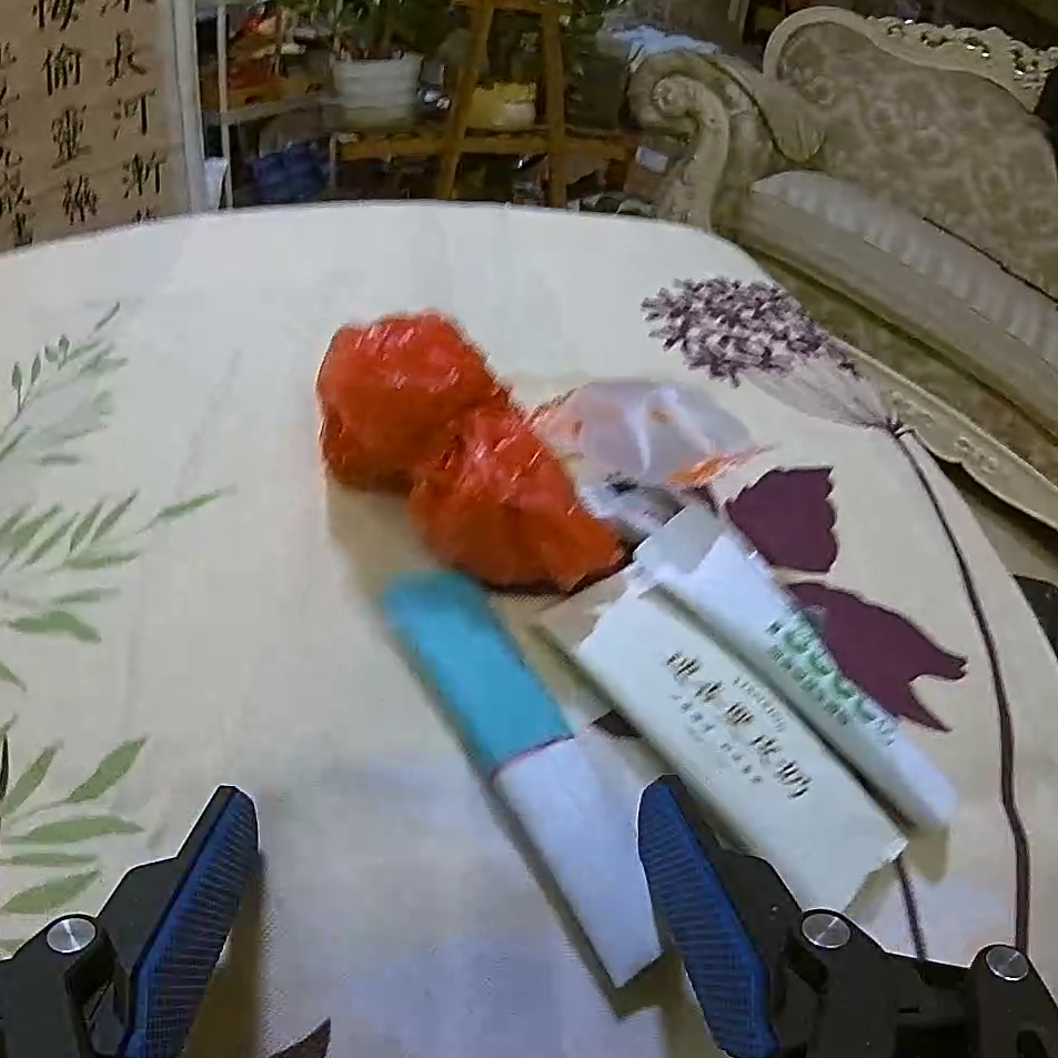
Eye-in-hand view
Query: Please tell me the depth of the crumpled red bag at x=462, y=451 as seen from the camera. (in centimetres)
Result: 14.3 cm.
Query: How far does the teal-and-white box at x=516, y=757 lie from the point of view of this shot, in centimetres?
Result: 12.9 cm.
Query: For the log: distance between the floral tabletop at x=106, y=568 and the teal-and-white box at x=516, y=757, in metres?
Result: 0.112 m.
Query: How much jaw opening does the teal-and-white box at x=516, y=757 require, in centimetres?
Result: 1.9 cm.
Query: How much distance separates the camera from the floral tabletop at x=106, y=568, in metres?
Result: 0.159 m.
